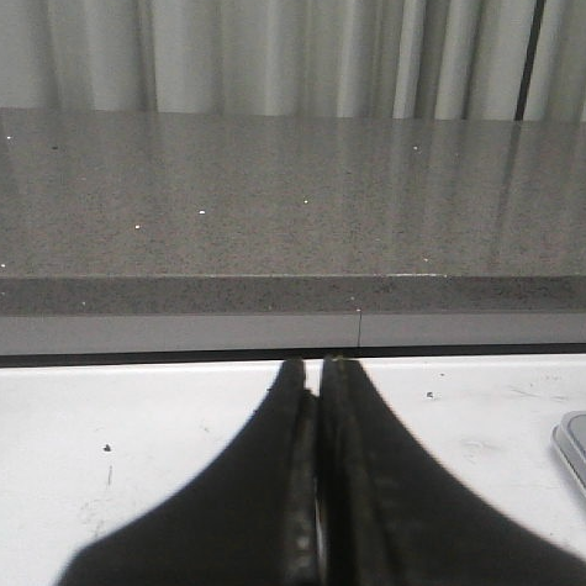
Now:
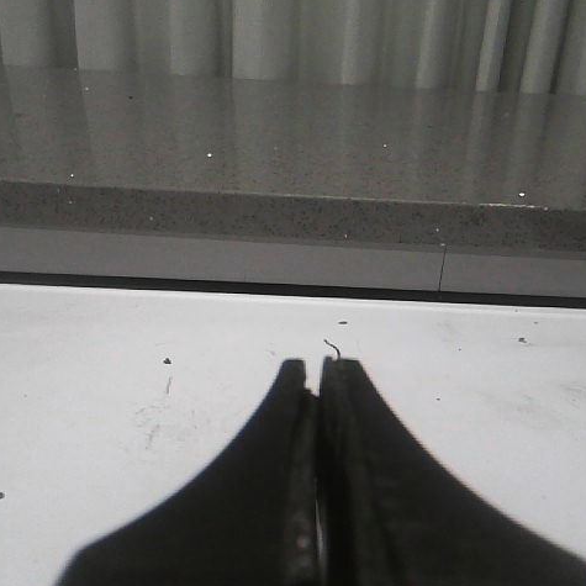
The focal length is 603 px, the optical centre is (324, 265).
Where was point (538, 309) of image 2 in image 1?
[445, 359]
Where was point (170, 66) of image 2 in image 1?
[94, 101]
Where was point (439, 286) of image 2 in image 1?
[358, 342]
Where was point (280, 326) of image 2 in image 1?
[213, 398]
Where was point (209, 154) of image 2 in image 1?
[137, 226]
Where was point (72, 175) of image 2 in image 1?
[3, 266]
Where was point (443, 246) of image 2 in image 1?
[358, 311]
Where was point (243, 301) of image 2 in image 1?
[177, 373]
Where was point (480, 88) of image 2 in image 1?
[397, 114]
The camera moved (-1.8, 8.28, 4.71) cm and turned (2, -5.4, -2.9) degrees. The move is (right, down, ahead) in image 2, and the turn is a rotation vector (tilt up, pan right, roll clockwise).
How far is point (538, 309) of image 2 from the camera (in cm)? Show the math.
In image 1: (445, 359)
Lens distortion: small
With the camera's turn undone = (445, 359) rotated by (-2, 5.4, 2.9) degrees = (501, 391)
Parallax in y = 391 − 309 = 82 px
Pixels from centre = 391 − 265 = 126 px
Depth = (focal length × move down − pixels from centre × move ahead) / parallax = (603 × 8.28 − 126 × 4.71) / 82 = (4992.84 − 593.46) / 82 = 4399.38 / 82 = 53.7 cm
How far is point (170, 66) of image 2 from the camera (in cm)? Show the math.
In image 1: (94, 101)
Lens distortion: small
With the camera's turn undone = (94, 101) rotated by (-2, 5.4, 2.9) degrees = (166, 118)
Parallax in y = 118 − 66 = 52 px
Pixels from centre = 118 − 265 = -147 px
Depth = (focal length × move down − pixels from centre × move ahead) / parallax = (603 × 8.28 − (-147) × 4.71) / 52 = (4992.84 − (-692.37)) / 52 = 5685.21 / 52 = 109.3 cm
